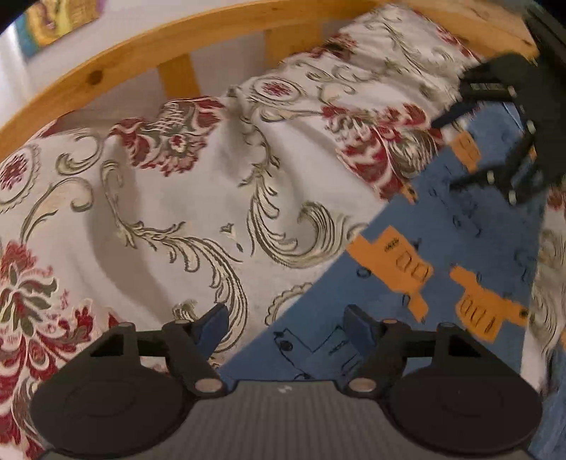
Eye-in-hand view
How far off is the spot at 98,179 from whoever took this picture in cm? -> 16.2
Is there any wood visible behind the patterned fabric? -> Yes, a wooden rail runs behind the fabric.
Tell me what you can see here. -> I see a blue cloth with orange shapes spread on cream fabric patterned with red flowers and scrolls, with a wooden rail behind it and black gripper parts at the bottom and upper right.
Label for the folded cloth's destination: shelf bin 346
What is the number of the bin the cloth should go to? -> Bin 346
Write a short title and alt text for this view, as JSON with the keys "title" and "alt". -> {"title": "Blue Cloth on Floral Fabric", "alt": "A blue cloth with orange shapes lies on cream fabric with red flowers and scrolling leaves, with black gripper parts in view."}
